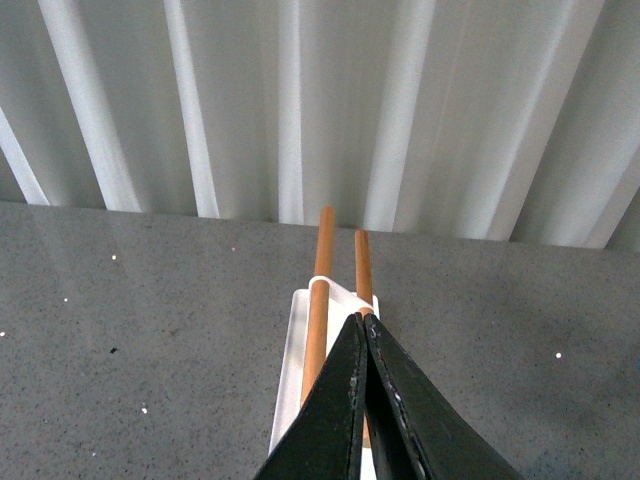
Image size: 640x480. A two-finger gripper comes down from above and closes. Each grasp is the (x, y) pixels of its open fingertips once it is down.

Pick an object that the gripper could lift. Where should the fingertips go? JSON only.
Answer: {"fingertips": [[288, 305], [347, 328]]}

